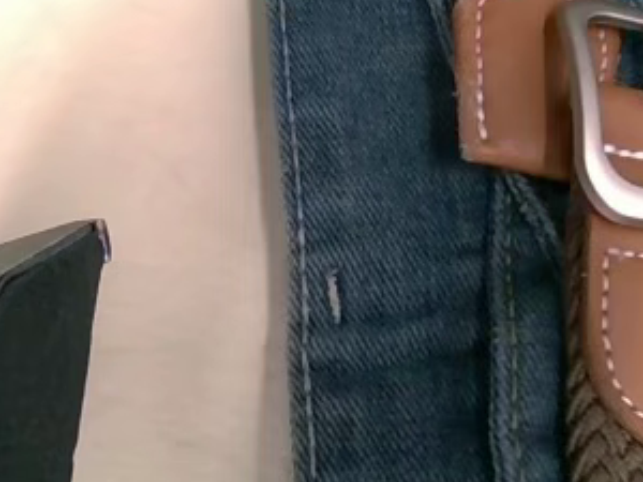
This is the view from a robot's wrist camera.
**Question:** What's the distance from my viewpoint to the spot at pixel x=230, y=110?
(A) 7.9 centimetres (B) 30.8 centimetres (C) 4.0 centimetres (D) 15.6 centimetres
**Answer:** (D) 15.6 centimetres

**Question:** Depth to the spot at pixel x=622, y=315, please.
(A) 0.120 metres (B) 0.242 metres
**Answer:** (A) 0.120 metres

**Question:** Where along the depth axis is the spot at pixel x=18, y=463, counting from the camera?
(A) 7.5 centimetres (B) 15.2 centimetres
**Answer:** (A) 7.5 centimetres

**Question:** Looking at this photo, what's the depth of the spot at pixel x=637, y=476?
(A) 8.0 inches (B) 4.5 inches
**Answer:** (B) 4.5 inches

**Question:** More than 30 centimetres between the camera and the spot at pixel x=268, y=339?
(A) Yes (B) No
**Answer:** (B) No

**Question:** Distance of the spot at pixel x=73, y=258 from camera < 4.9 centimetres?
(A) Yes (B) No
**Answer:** (B) No

